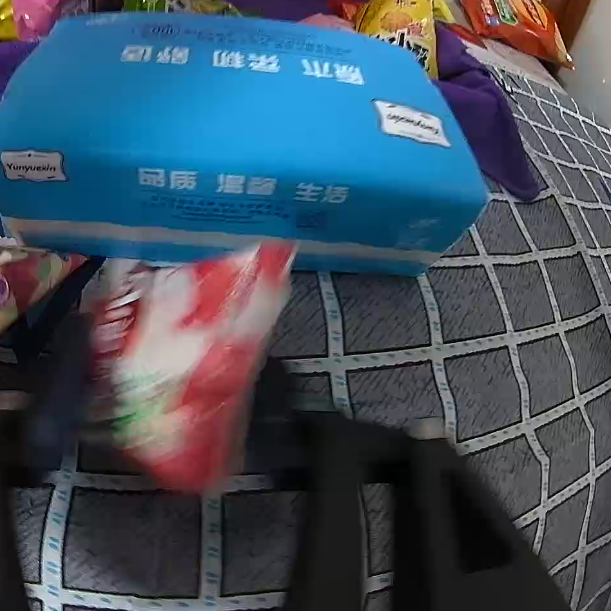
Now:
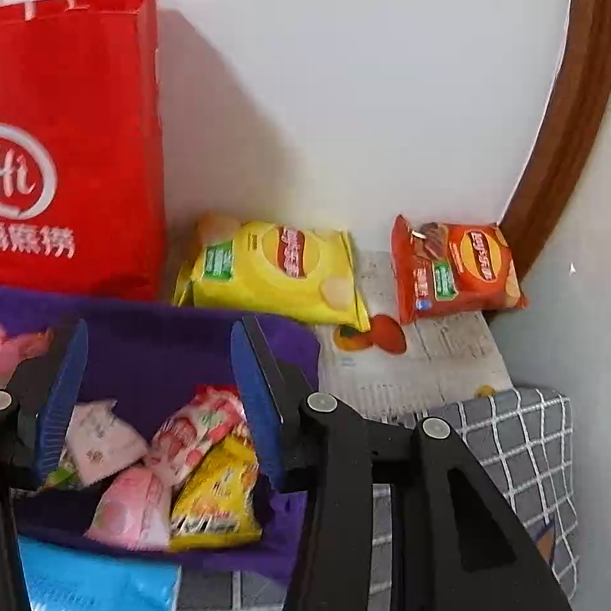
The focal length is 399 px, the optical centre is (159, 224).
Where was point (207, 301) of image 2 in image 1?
out of view
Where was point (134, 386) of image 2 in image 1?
[260, 4]
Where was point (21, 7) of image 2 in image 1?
out of view
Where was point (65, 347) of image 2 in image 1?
on the gripper
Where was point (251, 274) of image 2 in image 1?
out of view
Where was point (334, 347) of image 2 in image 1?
hidden
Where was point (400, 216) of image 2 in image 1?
out of view
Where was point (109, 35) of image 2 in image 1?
out of view
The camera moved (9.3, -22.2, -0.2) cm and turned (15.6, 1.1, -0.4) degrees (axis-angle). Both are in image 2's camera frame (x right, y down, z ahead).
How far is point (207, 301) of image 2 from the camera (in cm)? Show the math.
Same point in image 1: out of view, so can't triangulate
Depth by eye ≈ 34.9 cm
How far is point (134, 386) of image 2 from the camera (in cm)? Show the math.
Same point in image 1: (260, 4)
Lens distortion: too large to triangulate
Depth by eye ≈ 30.5 cm
